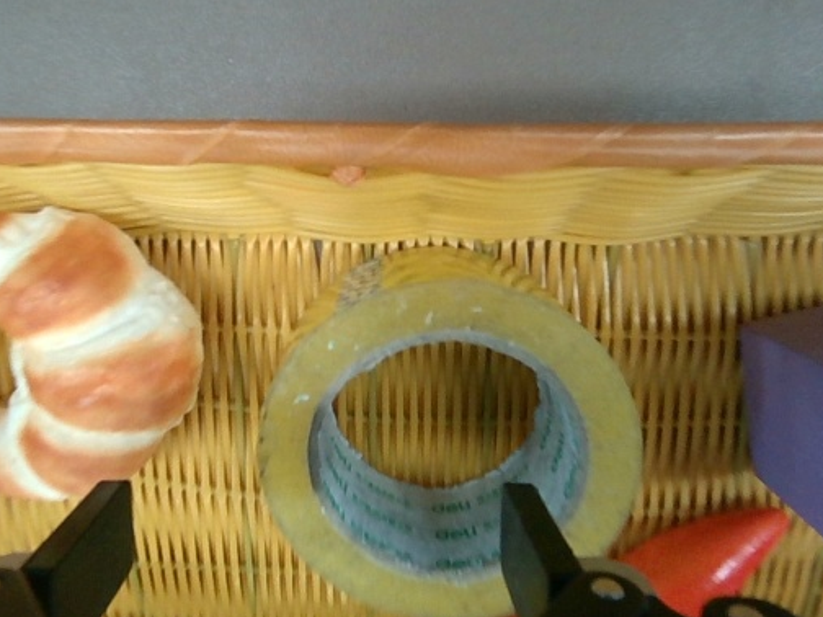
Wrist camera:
> So is the croissant at <75, 346> left of the fingers, or right of them? Reply in plain English.
Going by the photo, left.
> Please give the horizontal and the vertical move that line up the jaws with the cube at <817, 421>. Reply in plain English.
146 mm right and 19 mm up.
> side-to-side offset of the tape at <302, 487> from fingertips
Reply in plain English.
That's 6 mm left.
> Say whether I should move up or down, in my camera's view, to point at the croissant at <75, 346>. Reply in plain English.
It's up.
> how far forward must the claw go to be level with the croissant at <75, 346>
Reply in plain English.
It's 21 mm.
> From this vantage point, how far off is the cube at <817, 421>? Reply in plain English.
185 mm, roughly.
